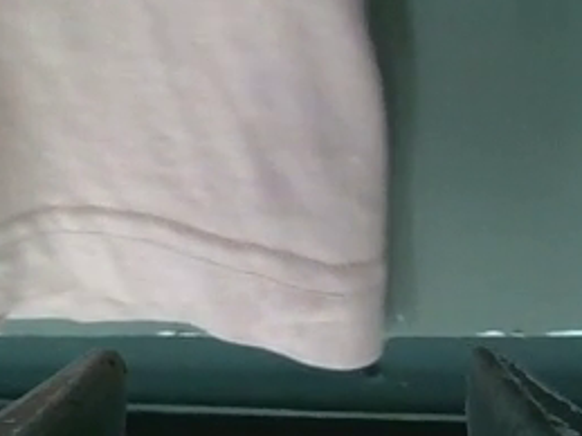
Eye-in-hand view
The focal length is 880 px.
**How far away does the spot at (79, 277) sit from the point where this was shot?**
~8.9 in

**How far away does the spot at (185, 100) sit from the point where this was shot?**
~7.6 in

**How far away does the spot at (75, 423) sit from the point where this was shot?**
~4.5 in

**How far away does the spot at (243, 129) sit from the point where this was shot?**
~7.4 in

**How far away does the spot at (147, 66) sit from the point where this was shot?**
~7.5 in

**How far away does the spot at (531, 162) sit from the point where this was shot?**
~7.1 in

